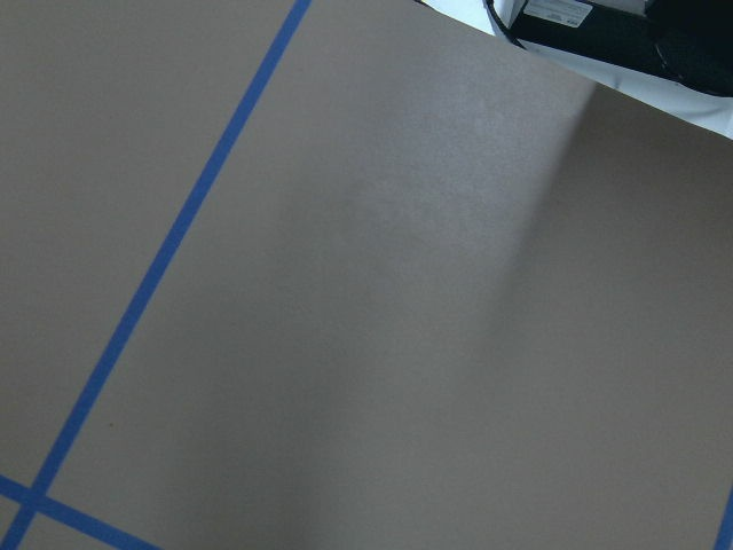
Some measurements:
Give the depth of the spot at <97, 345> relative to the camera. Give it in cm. Its depth is about 33.0 centimetres.
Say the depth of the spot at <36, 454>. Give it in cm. 31.8 centimetres or so.
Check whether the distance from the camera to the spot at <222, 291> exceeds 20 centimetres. yes
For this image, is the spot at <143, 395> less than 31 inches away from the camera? yes
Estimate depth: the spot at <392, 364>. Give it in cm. 33.9 centimetres from the camera.
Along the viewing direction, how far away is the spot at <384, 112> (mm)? Approximately 365 millimetres.
